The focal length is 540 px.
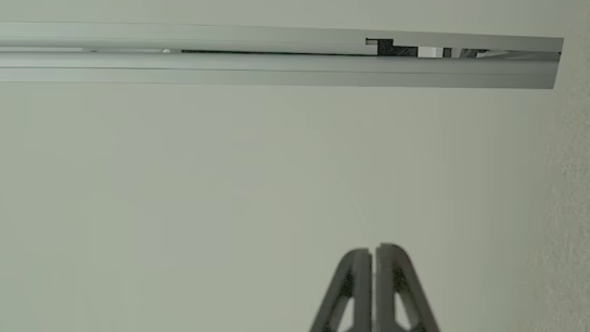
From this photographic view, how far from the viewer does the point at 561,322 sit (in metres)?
0.309

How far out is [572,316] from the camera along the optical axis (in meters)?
0.291

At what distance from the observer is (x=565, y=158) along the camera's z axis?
334 mm

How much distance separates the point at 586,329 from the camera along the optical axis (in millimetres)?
268
